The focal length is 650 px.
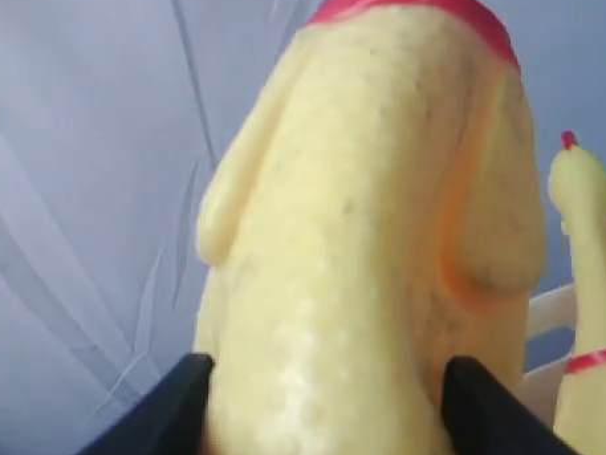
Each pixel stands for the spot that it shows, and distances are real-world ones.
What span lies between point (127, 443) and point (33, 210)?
17.09 inches

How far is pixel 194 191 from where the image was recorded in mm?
499

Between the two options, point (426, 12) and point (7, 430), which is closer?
point (426, 12)

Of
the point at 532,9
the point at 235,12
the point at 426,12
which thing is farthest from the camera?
the point at 532,9

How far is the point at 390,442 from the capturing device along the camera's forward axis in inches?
3.38

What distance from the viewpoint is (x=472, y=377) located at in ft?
0.343

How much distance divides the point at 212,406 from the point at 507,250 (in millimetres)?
68

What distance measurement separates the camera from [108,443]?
8.5 cm

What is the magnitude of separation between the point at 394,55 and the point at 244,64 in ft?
1.178

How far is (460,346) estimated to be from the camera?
0.120 meters

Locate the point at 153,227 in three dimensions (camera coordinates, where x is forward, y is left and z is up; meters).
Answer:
(0.507, 0.115, 0.000)

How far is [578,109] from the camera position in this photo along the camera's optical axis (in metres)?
0.533

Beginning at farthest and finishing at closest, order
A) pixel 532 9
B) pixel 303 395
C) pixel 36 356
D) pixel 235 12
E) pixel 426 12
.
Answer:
pixel 36 356 > pixel 532 9 > pixel 235 12 > pixel 426 12 > pixel 303 395

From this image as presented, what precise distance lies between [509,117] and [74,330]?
1.550 feet

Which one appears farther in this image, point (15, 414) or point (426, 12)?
point (15, 414)

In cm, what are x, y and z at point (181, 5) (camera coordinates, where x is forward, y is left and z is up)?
(43.6, 8.0, 14.6)

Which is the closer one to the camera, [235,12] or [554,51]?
[235,12]

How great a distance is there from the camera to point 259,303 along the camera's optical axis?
0.099 m

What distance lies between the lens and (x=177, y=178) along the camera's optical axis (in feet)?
1.614

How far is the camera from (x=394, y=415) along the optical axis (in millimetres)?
88

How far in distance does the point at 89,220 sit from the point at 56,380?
15.9 centimetres

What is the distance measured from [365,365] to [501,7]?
1.484 ft

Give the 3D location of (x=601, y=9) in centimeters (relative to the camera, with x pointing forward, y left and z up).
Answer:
(49.4, -22.8, 16.6)
